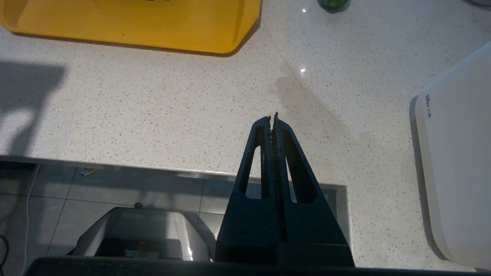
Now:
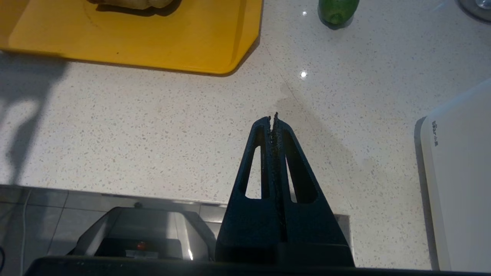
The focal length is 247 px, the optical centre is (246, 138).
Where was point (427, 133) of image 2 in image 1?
[421, 107]
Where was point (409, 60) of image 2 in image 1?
[404, 42]
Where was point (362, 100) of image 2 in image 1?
[359, 79]
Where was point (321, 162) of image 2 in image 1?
[320, 136]
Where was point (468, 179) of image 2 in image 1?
[458, 145]
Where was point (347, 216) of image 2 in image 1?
[345, 186]
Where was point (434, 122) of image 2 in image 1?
[427, 96]
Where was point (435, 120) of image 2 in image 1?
[428, 94]
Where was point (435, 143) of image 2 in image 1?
[429, 115]
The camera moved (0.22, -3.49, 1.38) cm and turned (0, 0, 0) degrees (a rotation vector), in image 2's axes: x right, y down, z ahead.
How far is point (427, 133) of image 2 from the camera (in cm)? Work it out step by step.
Same point in image 1: (421, 107)
Lens distortion: small
Corrected for the turn = (421, 107) rotated by (0, 0, 0) degrees = (421, 107)
Parallax in y = 107 - 133 = -26 px
Pixels from centre = 107 - 138 = -31 px
Depth = (focal length * move down - pixels from centre * move ahead) / parallax = (247 * (-3.49) - (-31) * 1.38) / (-26) = (-862.03 - (-42.78)) / (-26) = -819.25 / (-26) = 31.5 cm
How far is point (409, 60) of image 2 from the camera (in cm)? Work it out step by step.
Same point in image 1: (404, 42)
Lens distortion: small
Corrected for the turn = (404, 42) rotated by (0, 0, 0) degrees = (404, 42)
Parallax in y = 42 - 60 = -18 px
Pixels from centre = 42 - 138 = -96 px
Depth = (focal length * move down - pixels from centre * move ahead) / parallax = (247 * (-3.49) - (-96) * 1.38) / (-18) = (-862.03 - (-132.48)) / (-18) = -729.55 / (-18) = 40.5 cm
